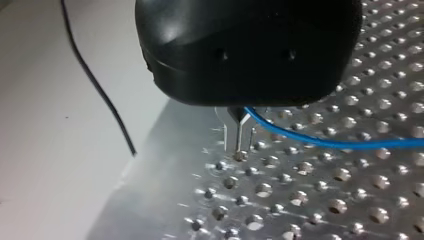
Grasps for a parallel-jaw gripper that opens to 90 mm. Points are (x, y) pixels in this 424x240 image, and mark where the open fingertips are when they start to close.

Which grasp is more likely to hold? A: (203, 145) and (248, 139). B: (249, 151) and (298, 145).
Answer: B

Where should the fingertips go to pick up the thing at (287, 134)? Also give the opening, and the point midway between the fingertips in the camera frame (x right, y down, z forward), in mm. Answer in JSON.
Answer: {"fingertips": [[246, 155], [366, 124]], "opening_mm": 74, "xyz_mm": [54, 6, 182]}

